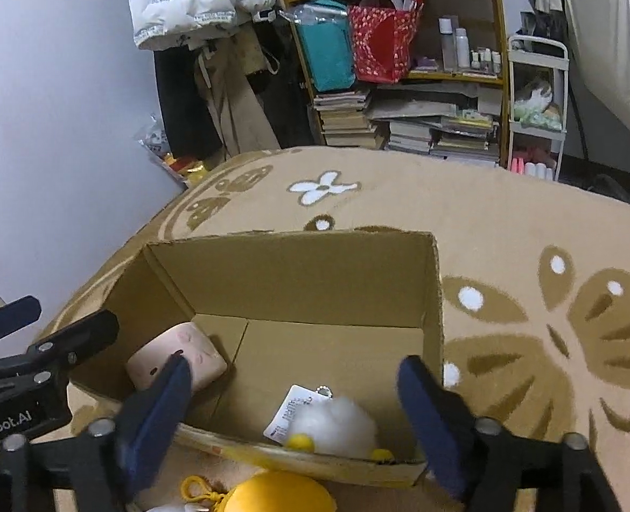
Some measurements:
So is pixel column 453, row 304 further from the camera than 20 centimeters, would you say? Yes.
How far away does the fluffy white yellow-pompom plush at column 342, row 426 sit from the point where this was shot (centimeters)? Roughly 18.9 centimeters.
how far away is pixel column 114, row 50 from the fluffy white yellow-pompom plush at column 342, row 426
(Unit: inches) Roughly 54.5 inches.
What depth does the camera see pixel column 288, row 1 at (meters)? Roughly 0.861 meters.
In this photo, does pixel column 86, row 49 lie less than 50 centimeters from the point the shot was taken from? No.
